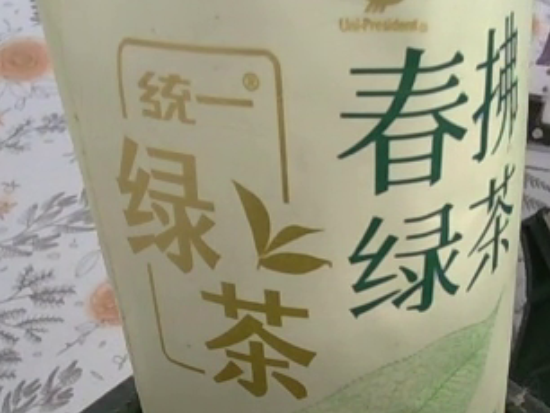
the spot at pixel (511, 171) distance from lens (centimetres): 8.4
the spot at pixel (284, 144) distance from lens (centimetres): 7.2
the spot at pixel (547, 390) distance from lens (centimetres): 35.2
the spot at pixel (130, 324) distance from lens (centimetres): 9.6
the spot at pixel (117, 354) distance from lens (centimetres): 40.5
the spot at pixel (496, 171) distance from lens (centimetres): 8.0
